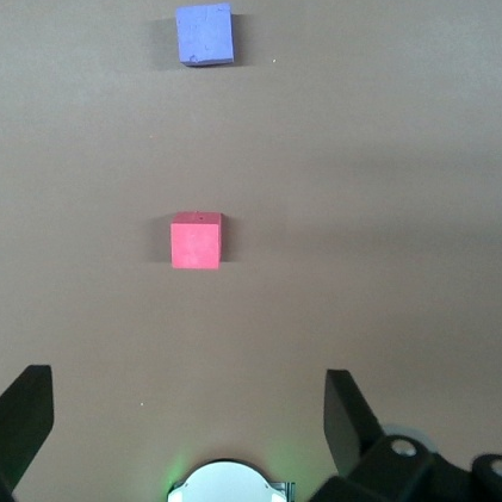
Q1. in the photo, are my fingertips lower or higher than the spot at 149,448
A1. Higher

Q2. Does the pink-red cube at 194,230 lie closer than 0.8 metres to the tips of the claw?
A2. Yes

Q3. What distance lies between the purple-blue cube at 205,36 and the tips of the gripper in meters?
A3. 0.443

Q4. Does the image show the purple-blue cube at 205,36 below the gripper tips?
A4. No

